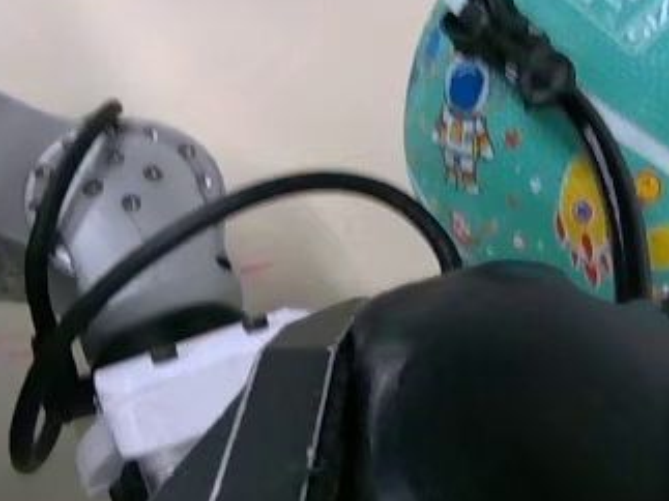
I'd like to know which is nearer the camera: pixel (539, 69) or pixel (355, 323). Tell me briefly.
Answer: pixel (355, 323)
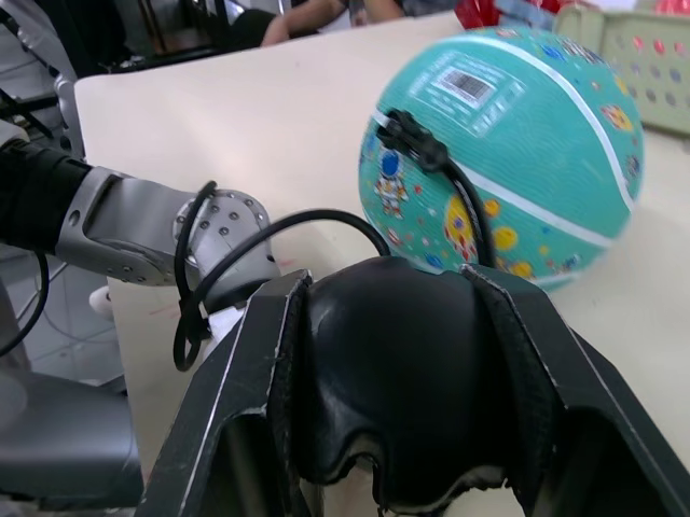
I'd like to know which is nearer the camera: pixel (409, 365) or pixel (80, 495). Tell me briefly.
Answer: pixel (409, 365)
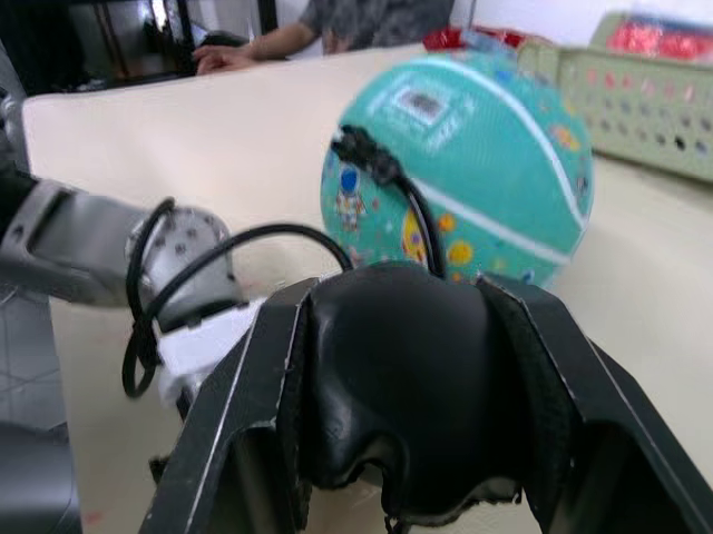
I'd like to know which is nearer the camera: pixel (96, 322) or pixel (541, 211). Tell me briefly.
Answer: pixel (541, 211)
